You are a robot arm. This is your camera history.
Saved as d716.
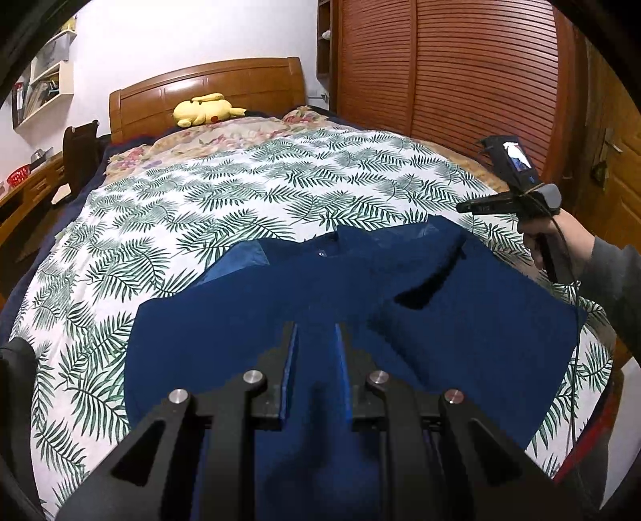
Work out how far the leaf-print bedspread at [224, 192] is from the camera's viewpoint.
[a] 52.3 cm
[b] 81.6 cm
a
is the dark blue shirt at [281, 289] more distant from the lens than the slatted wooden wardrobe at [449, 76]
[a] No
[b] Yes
a
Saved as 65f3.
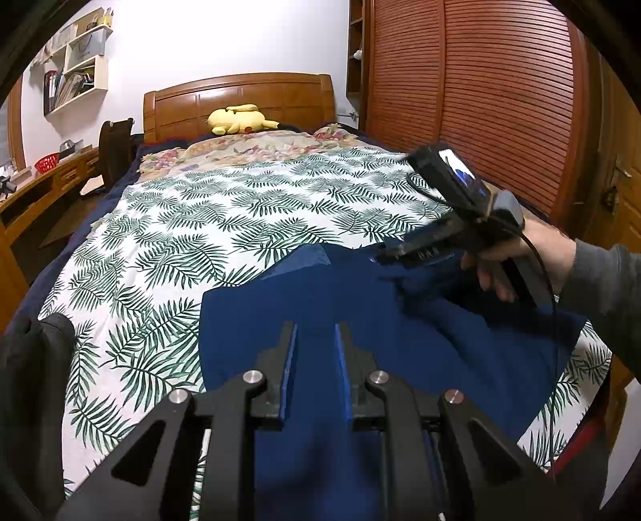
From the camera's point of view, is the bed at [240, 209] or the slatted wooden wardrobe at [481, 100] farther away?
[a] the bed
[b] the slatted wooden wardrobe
b
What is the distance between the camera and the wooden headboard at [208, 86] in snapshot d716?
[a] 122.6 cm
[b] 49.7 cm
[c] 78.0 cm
a
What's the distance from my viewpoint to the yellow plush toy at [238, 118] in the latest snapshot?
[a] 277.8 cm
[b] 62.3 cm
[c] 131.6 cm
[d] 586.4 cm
c
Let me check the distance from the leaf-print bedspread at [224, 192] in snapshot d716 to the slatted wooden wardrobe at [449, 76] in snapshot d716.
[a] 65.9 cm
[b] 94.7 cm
b
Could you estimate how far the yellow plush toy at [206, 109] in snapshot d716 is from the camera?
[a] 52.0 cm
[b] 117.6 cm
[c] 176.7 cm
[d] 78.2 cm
b
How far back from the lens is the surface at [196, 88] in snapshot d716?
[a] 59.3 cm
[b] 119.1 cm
b
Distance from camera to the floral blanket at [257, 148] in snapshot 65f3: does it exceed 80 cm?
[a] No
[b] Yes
b
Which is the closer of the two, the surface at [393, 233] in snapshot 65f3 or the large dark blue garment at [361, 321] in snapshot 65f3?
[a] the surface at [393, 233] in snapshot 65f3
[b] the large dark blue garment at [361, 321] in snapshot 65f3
b
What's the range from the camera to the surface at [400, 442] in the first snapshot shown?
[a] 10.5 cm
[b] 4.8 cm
b
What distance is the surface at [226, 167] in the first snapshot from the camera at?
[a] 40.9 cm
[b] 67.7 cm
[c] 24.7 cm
b
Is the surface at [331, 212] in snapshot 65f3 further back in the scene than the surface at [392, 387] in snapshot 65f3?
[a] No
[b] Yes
b
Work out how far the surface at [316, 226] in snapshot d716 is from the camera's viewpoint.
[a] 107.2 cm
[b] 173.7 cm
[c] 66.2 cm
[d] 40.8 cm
d
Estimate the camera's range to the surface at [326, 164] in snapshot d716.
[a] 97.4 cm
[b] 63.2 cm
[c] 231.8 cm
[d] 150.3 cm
b
